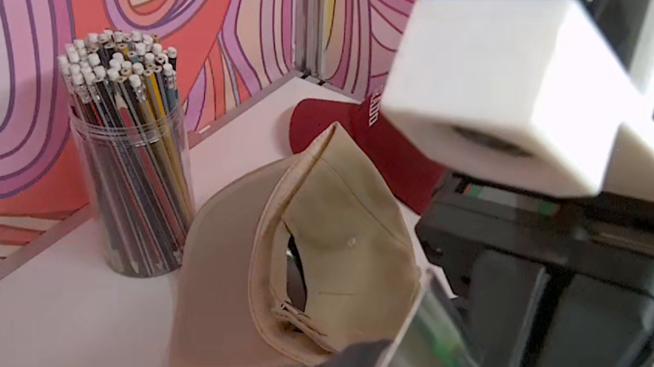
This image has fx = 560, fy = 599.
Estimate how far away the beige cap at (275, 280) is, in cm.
47.7
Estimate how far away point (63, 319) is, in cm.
46.7
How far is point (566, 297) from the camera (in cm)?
13.0
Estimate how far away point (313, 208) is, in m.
0.487
